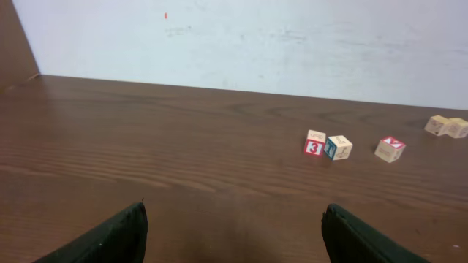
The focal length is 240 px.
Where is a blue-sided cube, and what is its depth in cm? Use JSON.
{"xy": [338, 148], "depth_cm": 37.8}
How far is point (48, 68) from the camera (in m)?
0.61
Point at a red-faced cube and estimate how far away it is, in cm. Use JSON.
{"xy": [390, 148], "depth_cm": 38.9}
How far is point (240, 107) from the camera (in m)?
0.53
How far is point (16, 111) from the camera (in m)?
0.47
